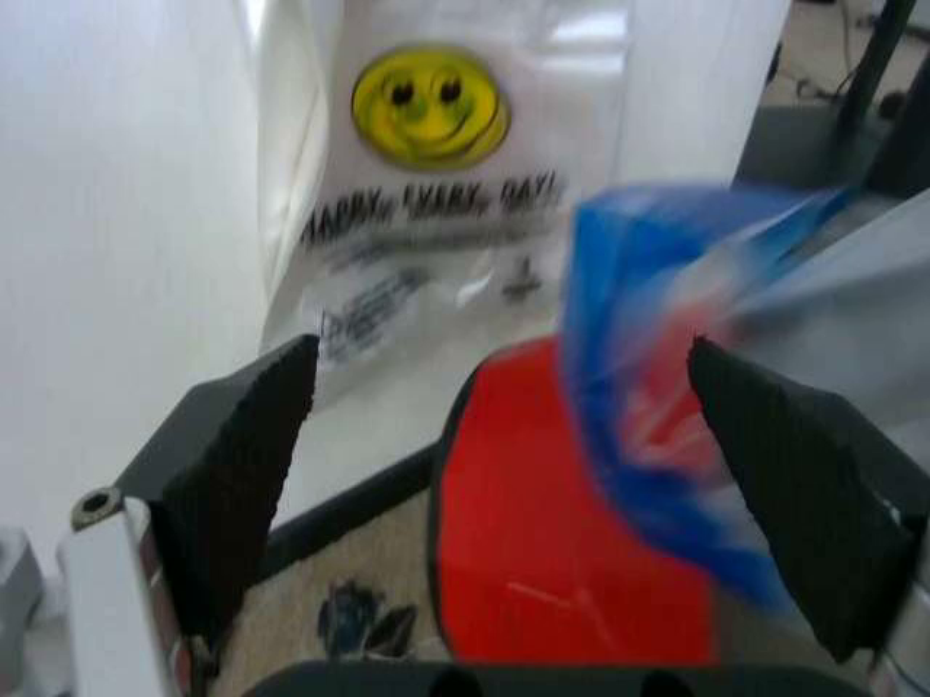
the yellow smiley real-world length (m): 0.117
